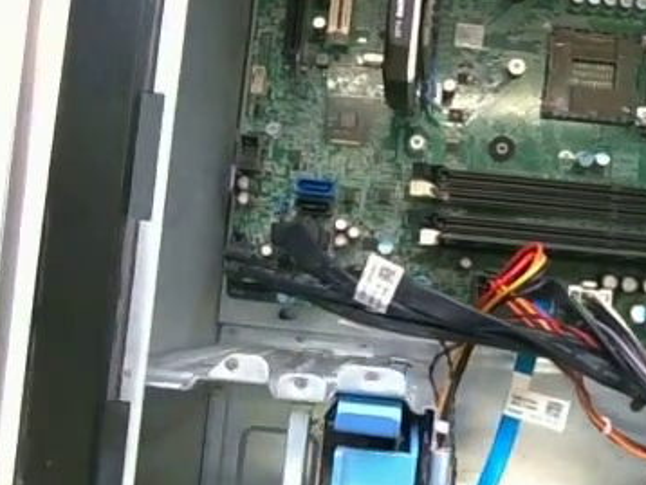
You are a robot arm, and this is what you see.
Tell me how far into the scene the point at (500, 101) sits, measured from the camera. (Unit: centimeters)
Answer:
32.5
Is it the case that the point at (637, 105) lies farther from the camera than the point at (40, 183)?
Answer:
no
Tell me the distance from the camera to the point at (619, 428). (Unit: centimeters)
Answer:
31.7
Is the camera more than 7.8 centimeters away from the point at (119, 422)?
Answer:
yes
Would you say the point at (468, 480) sits under 14 centimeters away from the camera?
Answer:
no
Give me the range from the camera to the point at (563, 329). (Unit: centimeters)
Answer:
26.3
For the log: distance between the point at (119, 422) and the point at (619, 428) in centimeters?
Answer:
23.7
